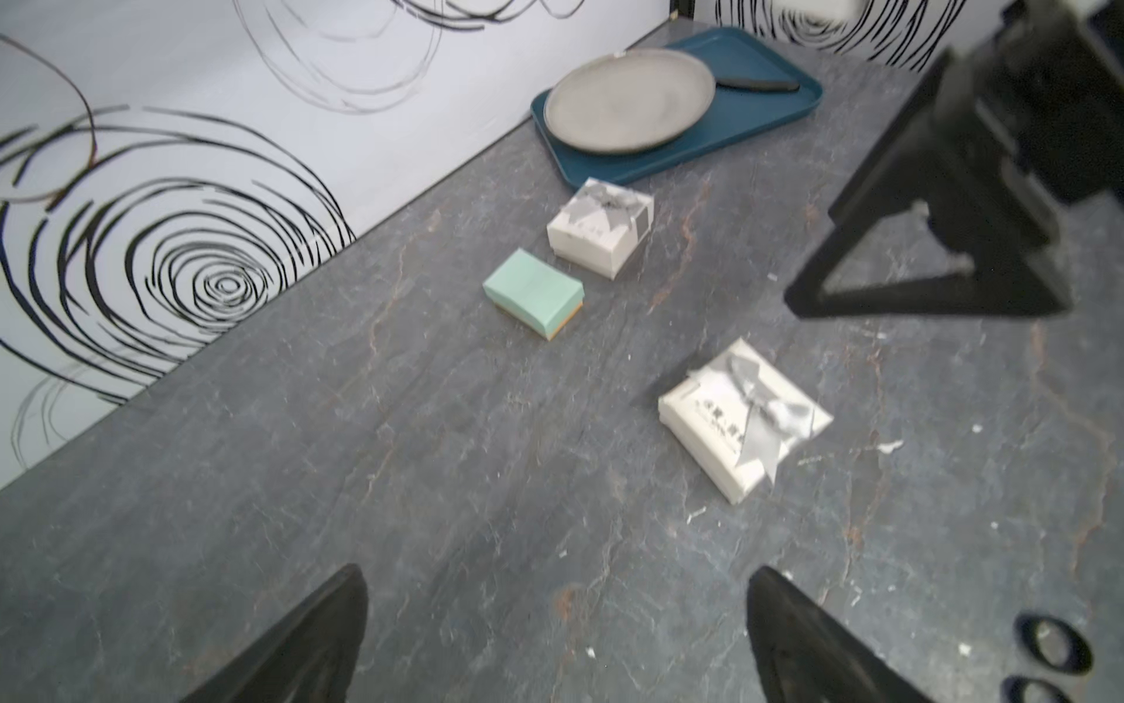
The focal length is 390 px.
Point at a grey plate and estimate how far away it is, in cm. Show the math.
Position in the image: (630, 100)
Edge pixels: (545, 123), (715, 80)
Apparent span = √((715 - 545)² + (123 - 80)²) = 175 px
Physical span ≈ 20.4 cm
Distance = focal length · physical span / apparent span = 390 · 20.4 / 175 = 45.5 cm
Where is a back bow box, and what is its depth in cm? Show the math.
Position in the image: (600, 224)
Edge pixels: (581, 265), (616, 186)
Apparent span = √((616 - 581)² + (265 - 186)²) = 86 px
Physical span ≈ 8.0 cm
Distance = focal length · physical span / apparent span = 390 · 8.0 / 86 = 36.3 cm
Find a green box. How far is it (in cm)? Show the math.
Position in the image: (534, 292)
Edge pixels: (499, 266), (572, 316)
Apparent span = √((572 - 499)² + (316 - 266)²) = 88 px
Physical span ≈ 8.3 cm
Distance = focal length · physical span / apparent span = 390 · 8.3 / 88 = 36.8 cm
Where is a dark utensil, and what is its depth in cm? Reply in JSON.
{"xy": [757, 84], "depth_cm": 47.6}
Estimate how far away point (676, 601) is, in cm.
24.0
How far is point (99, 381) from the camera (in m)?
0.42
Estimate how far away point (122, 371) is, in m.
0.43
